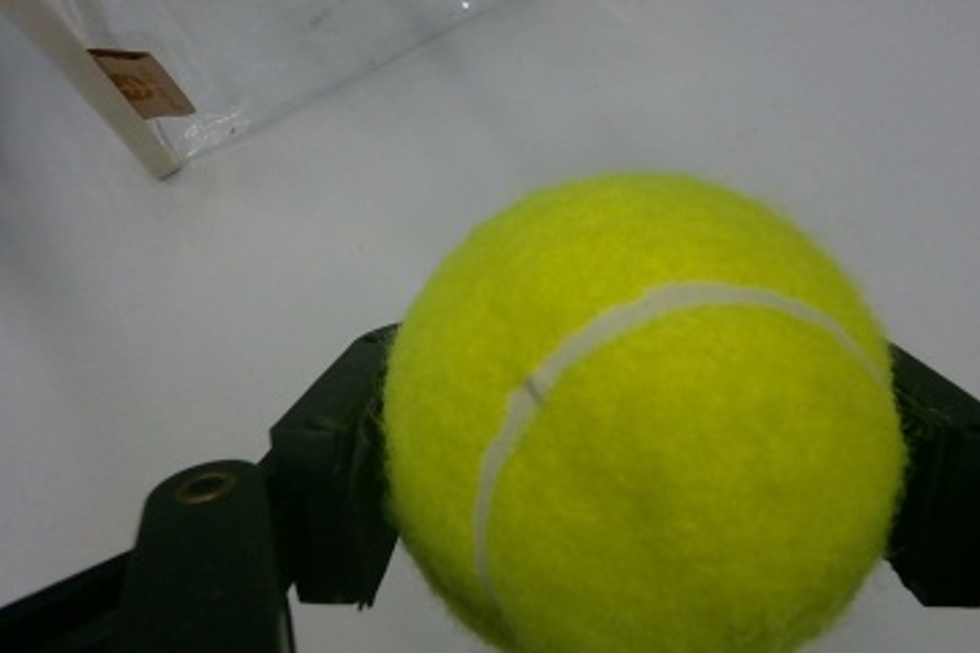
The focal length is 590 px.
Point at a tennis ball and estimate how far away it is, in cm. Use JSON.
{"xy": [646, 450], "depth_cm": 5.5}
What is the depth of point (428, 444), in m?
0.063
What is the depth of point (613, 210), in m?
0.065
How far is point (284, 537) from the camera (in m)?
0.070
